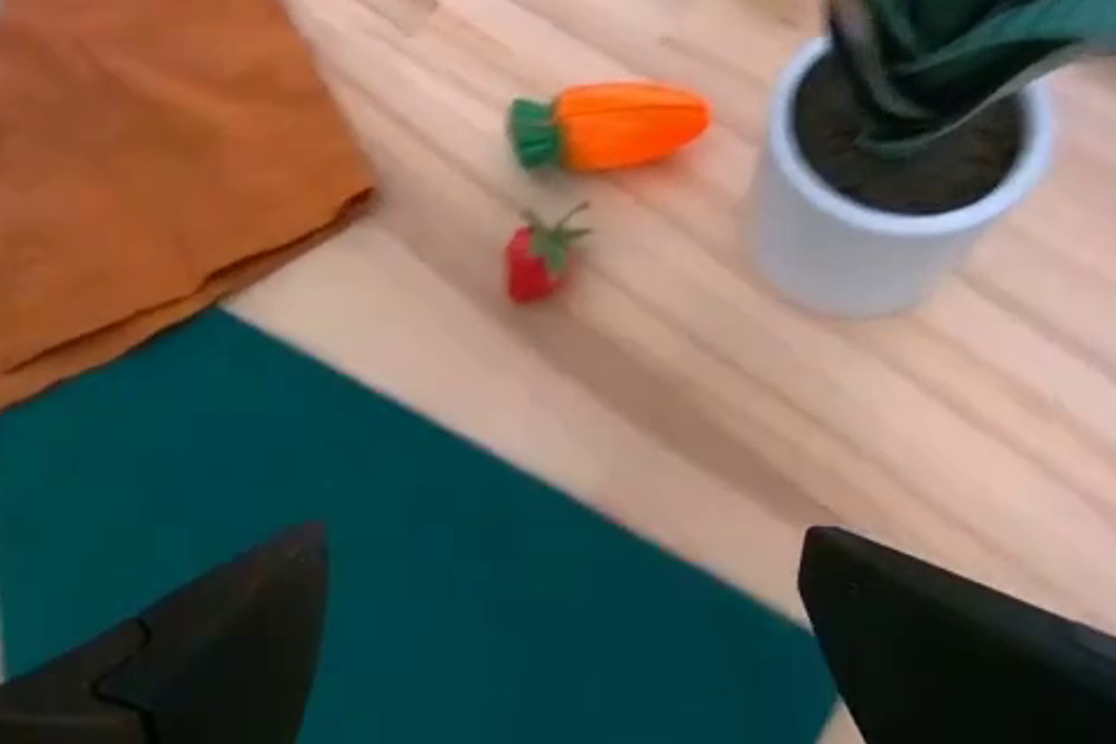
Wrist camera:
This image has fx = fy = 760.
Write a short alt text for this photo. Gripper's view of a carrot, a strawberry and a potted plant on a wooden surface, with a teal mat and an orange-brown cloth nearby.
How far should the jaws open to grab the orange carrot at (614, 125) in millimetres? About 38 millimeters.
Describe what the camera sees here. A toy-like carrot and a strawberry lie on a light wooden surface beside a plant in a white pot. A dark teal mat and a brownish-orange cloth cover the left side of the view. Two dark gripper fingers reach in from the bottom corners.
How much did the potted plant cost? The photo doesn't show what the plant cost, so I can't tell.
